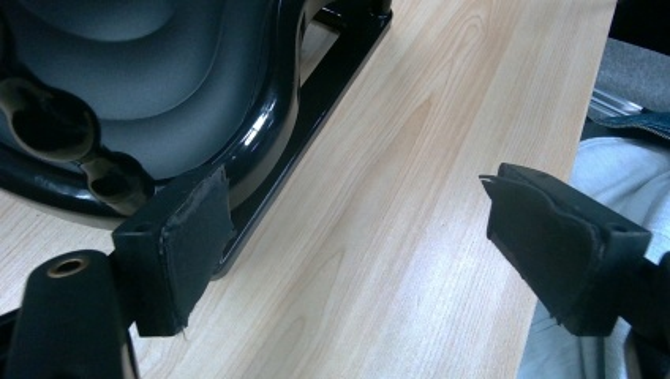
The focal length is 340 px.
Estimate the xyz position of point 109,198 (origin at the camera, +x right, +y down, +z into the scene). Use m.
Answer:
(-0.068, 0.003, 0.102)

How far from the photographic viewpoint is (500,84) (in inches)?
11.49

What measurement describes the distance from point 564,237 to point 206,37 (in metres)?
0.146

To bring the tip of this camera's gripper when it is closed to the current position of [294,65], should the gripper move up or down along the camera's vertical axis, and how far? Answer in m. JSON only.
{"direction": "up", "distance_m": 0.055}

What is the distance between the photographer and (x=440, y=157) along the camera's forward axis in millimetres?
257

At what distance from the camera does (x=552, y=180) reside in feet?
0.289

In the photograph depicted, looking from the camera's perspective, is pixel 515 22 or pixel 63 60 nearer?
pixel 63 60

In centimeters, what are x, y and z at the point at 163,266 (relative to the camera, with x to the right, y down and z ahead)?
(-3.4, 1.5, 6.8)

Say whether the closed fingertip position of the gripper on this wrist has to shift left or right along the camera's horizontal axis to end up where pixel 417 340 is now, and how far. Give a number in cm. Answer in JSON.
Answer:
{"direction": "right", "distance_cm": 3.9}

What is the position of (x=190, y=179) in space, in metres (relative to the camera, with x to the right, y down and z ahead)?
(-0.038, -0.003, 0.090)

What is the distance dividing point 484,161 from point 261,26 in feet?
0.619

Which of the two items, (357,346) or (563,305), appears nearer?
(563,305)

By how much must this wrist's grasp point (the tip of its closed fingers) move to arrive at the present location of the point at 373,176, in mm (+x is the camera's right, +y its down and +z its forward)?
(18, -12, 134)

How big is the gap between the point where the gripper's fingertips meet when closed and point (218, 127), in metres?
0.067

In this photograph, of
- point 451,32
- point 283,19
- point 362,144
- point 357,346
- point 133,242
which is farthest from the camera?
point 451,32

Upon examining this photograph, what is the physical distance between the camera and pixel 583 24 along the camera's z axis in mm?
332

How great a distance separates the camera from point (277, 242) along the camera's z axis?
0.725 ft

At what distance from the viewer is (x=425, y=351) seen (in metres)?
0.201

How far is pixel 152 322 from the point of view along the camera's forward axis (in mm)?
72

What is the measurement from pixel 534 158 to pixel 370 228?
0.144m

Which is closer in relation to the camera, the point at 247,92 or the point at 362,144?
the point at 247,92

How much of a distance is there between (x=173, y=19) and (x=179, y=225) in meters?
0.107

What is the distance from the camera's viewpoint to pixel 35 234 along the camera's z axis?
210mm

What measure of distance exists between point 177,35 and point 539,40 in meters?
0.321

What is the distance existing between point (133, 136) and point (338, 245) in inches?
5.35

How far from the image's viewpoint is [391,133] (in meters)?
0.262

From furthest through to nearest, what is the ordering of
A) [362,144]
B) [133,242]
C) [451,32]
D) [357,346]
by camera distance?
1. [451,32]
2. [362,144]
3. [357,346]
4. [133,242]
